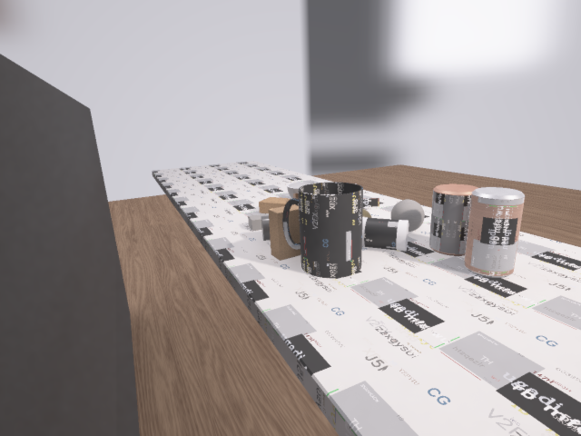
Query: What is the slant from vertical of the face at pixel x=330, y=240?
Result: 0°
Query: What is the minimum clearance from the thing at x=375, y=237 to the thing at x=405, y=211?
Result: 1.9 in
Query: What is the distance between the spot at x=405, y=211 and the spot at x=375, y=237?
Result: 4.6 in
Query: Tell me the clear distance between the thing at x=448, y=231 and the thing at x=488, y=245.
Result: 0.8 in
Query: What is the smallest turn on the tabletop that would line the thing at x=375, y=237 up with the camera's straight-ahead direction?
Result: 66°
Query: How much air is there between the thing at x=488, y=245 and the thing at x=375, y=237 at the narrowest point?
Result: 3.6 in
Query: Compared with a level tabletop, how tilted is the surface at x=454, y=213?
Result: 90°
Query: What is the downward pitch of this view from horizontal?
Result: 16°
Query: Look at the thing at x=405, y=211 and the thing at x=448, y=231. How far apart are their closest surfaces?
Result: 1.8 in
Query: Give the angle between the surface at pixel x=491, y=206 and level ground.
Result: 90°
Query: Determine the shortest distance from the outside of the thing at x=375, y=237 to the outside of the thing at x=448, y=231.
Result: 1.4 in
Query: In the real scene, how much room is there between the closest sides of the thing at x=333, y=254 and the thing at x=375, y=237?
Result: 1.2 in
